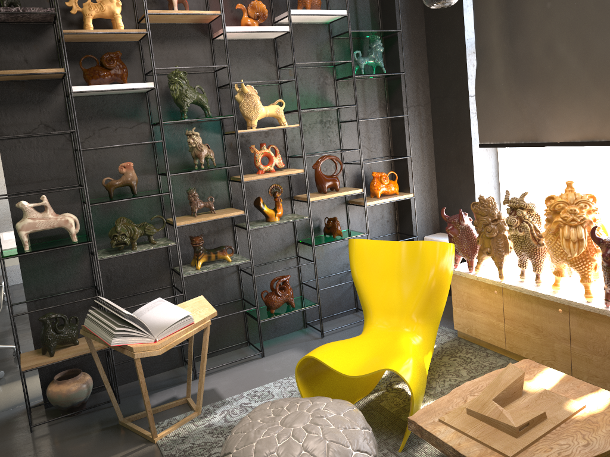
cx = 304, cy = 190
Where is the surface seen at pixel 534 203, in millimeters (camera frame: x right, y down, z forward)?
(1317, 77, 3022)

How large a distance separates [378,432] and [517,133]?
2.27m

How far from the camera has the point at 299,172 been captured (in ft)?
12.6

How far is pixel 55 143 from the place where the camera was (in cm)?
329

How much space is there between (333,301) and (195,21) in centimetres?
242

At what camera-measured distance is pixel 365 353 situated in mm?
2847

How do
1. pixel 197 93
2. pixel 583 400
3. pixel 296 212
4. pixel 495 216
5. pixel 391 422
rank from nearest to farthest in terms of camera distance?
pixel 583 400 < pixel 391 422 < pixel 495 216 < pixel 197 93 < pixel 296 212

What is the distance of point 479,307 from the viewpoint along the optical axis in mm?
3502

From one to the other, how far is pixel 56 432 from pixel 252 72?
104 inches

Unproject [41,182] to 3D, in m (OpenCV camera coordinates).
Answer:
(-1.63, -0.05, 3.27)

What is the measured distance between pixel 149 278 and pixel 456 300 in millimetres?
2136

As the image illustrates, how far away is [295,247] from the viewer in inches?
163

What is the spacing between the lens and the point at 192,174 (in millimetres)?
3719

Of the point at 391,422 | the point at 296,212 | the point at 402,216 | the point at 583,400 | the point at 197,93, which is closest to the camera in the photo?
the point at 583,400

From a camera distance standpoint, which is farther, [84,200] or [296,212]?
[296,212]

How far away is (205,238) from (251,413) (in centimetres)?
161

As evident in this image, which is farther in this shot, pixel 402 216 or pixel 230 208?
pixel 402 216

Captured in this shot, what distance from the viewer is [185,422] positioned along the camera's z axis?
3.00 metres

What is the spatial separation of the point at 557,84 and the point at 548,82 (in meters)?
0.07

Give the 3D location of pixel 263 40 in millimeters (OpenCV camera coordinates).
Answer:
(-312, -1118, 3918)

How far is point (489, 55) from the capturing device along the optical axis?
3.88 meters

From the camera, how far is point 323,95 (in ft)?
13.8

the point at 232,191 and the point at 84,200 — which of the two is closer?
the point at 84,200
